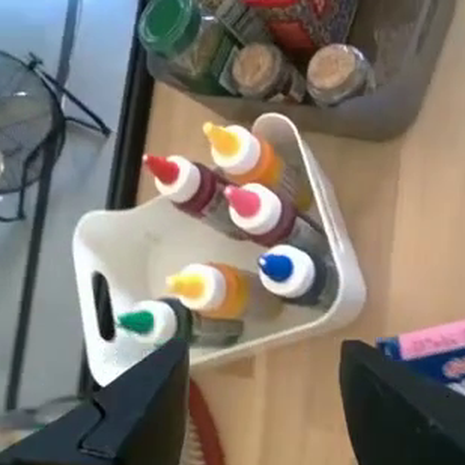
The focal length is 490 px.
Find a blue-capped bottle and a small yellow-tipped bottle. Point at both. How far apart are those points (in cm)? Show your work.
Blue-capped bottle: at (298, 271), depth: about 26.1 cm
Small yellow-tipped bottle: at (218, 291), depth: about 29.0 cm
Offset across the image: about 4.4 cm
Depth offset = 29.0 - 26.1 = 2.9 cm
Straight-line distance = sqrt(offset across the image^2 + depth offset^2) = sqrt(4.4^2 + 2.9^2) = 5.3 cm
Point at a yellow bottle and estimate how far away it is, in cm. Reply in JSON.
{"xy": [249, 158], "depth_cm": 29.4}
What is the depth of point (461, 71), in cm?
32.8
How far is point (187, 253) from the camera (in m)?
0.41
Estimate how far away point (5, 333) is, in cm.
181.3
